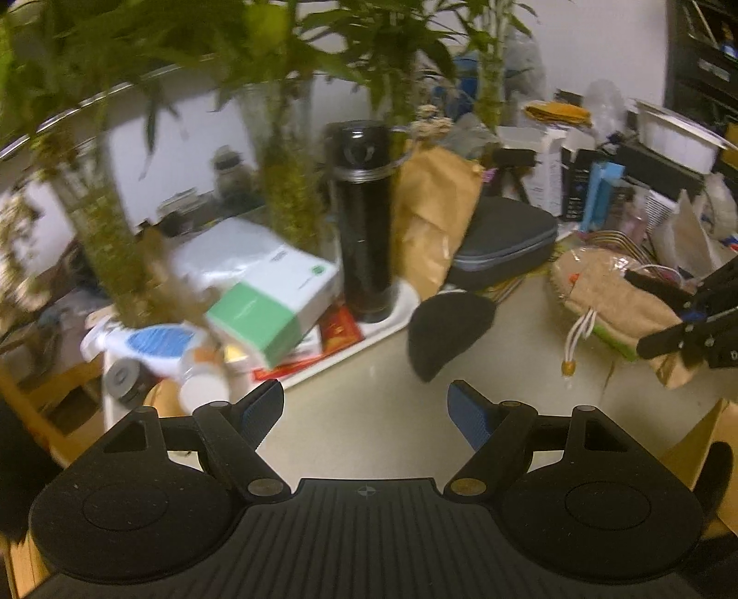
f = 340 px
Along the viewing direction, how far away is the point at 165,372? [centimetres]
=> around 35.6 centimeters
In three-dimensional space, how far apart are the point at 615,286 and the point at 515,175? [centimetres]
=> around 44.8 centimeters
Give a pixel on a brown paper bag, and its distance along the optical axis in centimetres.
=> 434,221, 43.3 centimeters
